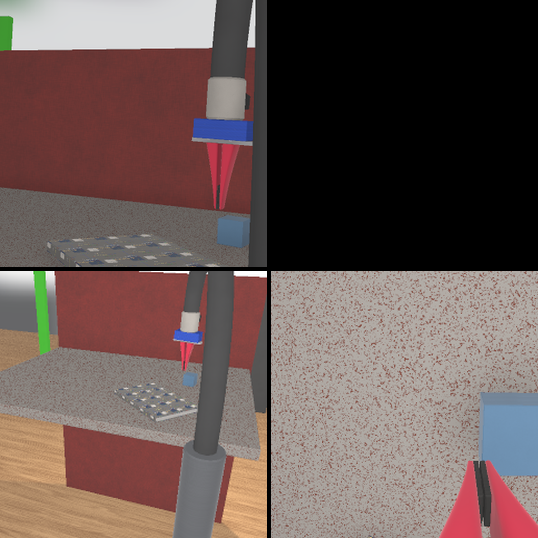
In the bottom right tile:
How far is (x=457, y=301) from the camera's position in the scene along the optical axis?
195 millimetres

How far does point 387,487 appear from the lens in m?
0.227

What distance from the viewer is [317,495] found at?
238mm

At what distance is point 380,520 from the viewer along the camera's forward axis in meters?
0.234

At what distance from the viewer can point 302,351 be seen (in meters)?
0.218
